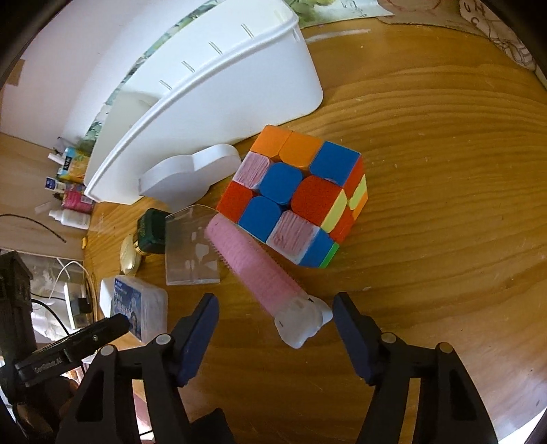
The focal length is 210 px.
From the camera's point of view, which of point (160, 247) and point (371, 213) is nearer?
point (371, 213)

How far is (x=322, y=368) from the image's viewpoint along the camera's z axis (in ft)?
0.40

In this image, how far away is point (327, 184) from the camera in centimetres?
8.2

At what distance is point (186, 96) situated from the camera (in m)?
0.10

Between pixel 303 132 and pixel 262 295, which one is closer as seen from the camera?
pixel 262 295

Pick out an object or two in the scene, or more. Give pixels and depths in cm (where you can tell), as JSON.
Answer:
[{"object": "clear case", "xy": [189, 246]}, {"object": "table", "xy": [444, 170], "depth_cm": 10.2}, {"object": "green bottle", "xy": [150, 232], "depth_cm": 16.6}]

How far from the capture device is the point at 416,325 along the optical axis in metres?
0.10

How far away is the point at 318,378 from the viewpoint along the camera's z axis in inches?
4.79

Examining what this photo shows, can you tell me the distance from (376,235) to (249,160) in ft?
0.28

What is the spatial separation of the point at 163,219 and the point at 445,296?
0.23 metres

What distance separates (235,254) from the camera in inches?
5.35

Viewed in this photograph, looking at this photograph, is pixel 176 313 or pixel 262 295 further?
pixel 176 313

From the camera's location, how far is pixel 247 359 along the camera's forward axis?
14.7 centimetres

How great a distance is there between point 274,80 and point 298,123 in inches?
2.08

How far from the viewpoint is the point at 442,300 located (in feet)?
0.31

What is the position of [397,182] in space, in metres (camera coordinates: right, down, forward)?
(0.077, -0.038, 0.117)

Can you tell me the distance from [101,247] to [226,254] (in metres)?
0.36

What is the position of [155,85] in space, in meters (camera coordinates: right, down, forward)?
(-0.223, -0.285, 0.259)
